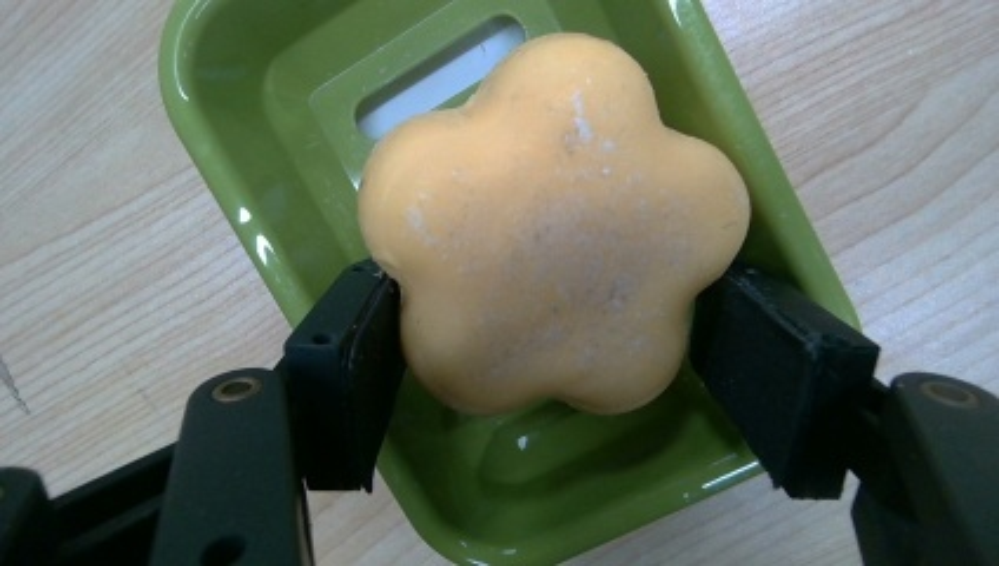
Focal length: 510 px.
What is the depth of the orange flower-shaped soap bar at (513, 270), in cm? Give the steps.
Actual size ≈ 5.5 cm
Edge pixels: (403, 344), (703, 144)
Apparent size = √((703 - 403)² + (344 - 144)²) = 361 px
Distance from the camera = focal length · actual size / apparent size = 510 · 5.5 / 361 = 7.8 cm
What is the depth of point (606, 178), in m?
0.07
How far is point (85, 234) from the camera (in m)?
0.14
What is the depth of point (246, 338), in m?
0.14
